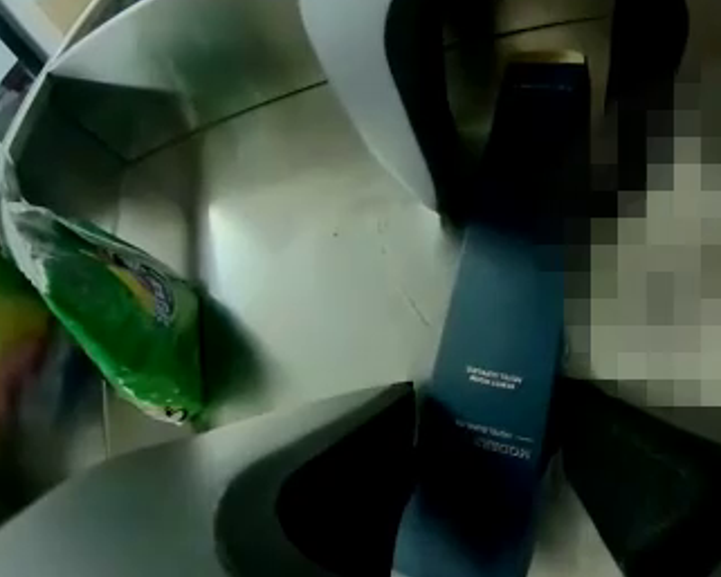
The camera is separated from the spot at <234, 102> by 18.9 centimeters.
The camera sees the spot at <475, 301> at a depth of 10.0 centimeters.
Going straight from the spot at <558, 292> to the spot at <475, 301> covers 2.6 centimeters.
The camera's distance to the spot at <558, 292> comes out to 9.0 centimeters.
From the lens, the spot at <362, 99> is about 8.6 centimeters away.
